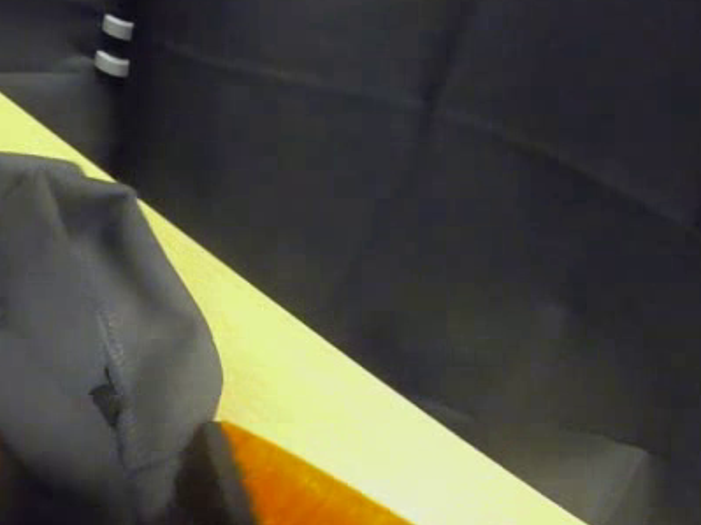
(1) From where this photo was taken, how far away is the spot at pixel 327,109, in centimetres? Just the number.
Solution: 44.2
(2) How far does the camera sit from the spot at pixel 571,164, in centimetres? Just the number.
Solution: 46.3
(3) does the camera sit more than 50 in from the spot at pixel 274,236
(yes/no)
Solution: no
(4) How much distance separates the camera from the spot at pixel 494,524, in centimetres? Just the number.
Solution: 16.5
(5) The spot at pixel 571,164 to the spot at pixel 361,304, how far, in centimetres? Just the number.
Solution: 26.1
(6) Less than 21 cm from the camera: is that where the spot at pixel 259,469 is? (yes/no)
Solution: yes
